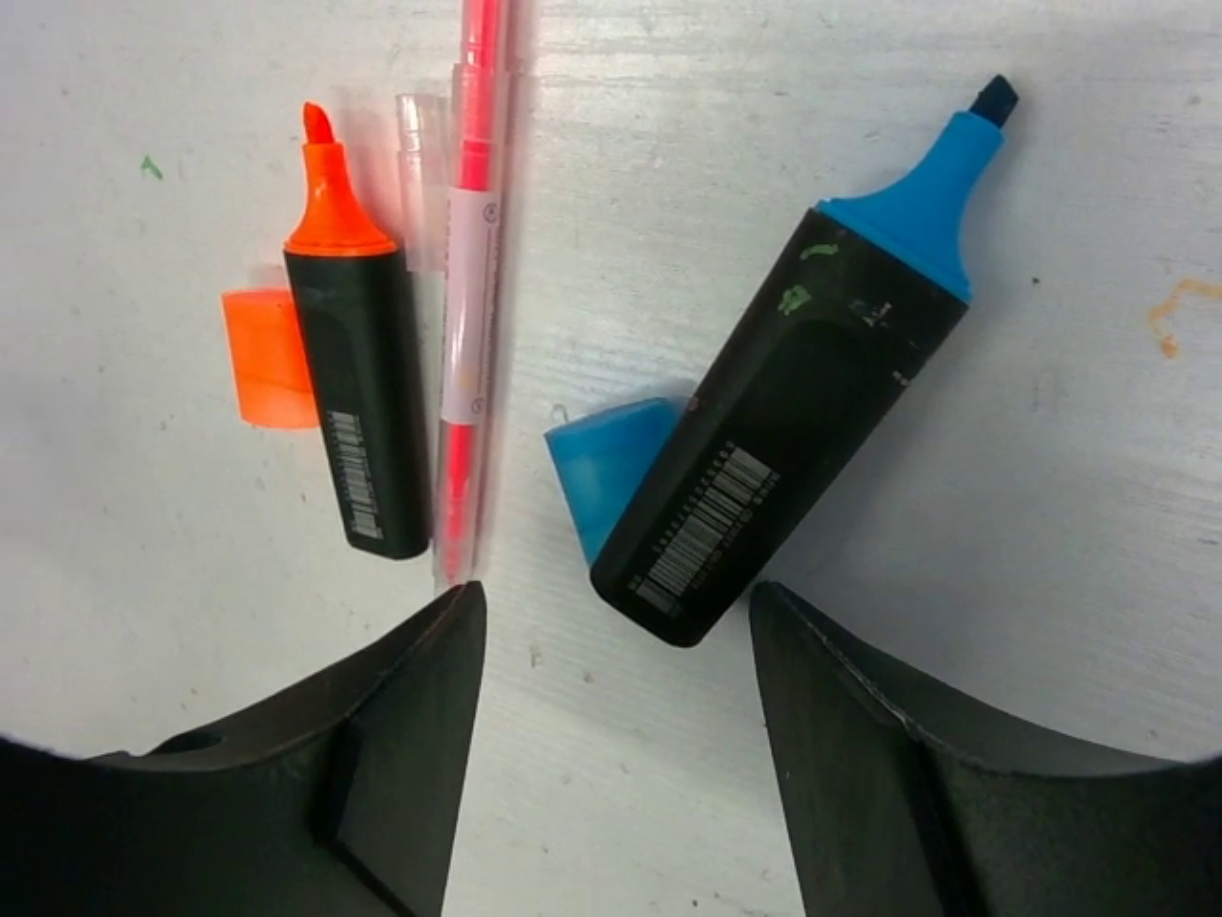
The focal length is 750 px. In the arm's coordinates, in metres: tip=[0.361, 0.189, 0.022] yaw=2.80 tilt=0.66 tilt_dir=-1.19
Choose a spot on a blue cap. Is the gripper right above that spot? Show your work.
Blue cap: at (602, 469)
Spot straight below the gripper: (619, 560)
Gap right in the picture ≈ -0.003 m
Gap up in the picture ≈ 0.019 m
Picture right, in the arm's axes = (cos(yaw), sin(yaw)) = (cos(2.80), sin(2.80)) = (-0.942, 0.335)
Picture up, in the arm's axes = (-sin(yaw), cos(yaw)) = (-0.335, -0.942)
Move = gap right × picture right + gap up × picture up = -0.003 × (-0.942, 0.335) + 0.019 × (-0.335, -0.942) = (-0.004, -0.019) m
Target = tip + move = (0.361, 0.189) + (-0.004, -0.019) = (0.357, 0.170) m
Distance to move = √((-0.004)² + (-0.019)²) = 0.019 m
Lined up (within 0.02 m)? 0.019 < 0.02, so yes
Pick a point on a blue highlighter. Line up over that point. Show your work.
Blue highlighter: at (783, 440)
Spot straight below the gripper: (619, 560)
Gap right in the picture ≈ 0.033 m
Gap up in the picture ≈ 0.034 m
Picture right, in the arm's axes = (cos(yaw), sin(yaw)) = (cos(2.80), sin(2.80)) = (-0.942, 0.335)
Picture up, in the arm's axes = (-sin(yaw), cos(yaw)) = (-0.335, -0.942)
Move = gap right × picture right + gap up × picture up = 0.033 × (-0.942, 0.335) + 0.034 × (-0.335, -0.942) = (-0.042, -0.021) m
Target = tip + move = (0.361, 0.189) + (-0.042, -0.021) = (0.319, 0.168) m
Distance to move = √((-0.042)² + (-0.021)²) = 0.047 m
Lined up to begin with (within 0.02 m)? 0.047 ≥ 0.02, so no
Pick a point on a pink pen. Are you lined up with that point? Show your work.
Pink pen: at (468, 287)
Spot straight below the gripper: (619, 560)
Gap right in the picture ≈ -0.036 m
Gap up in the picture ≈ 0.050 m
Picture right, in the arm's axes = (cos(yaw), sin(yaw)) = (cos(2.80), sin(2.80)) = (-0.942, 0.335)
Picture up, in the arm's axes = (-sin(yaw), cos(yaw)) = (-0.335, -0.942)
Move = gap right × picture right + gap up × picture up = -0.036 × (-0.942, 0.335) + 0.050 × (-0.335, -0.942) = (0.017, -0.059) m
Target = tip + move = (0.361, 0.189) + (0.017, -0.059) = (0.378, 0.130) m
Distance to move = √(0.017² + (-0.059)²) = 0.061 m
Lined up (within 0.02 m)? 0.061 ≥ 0.02, so no
